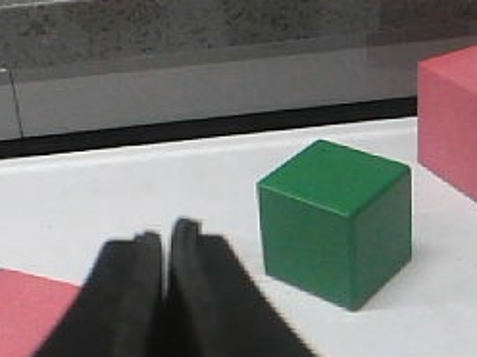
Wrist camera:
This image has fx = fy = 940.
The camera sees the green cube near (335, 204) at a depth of 39.1 cm.
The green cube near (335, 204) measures 6.6 cm across.
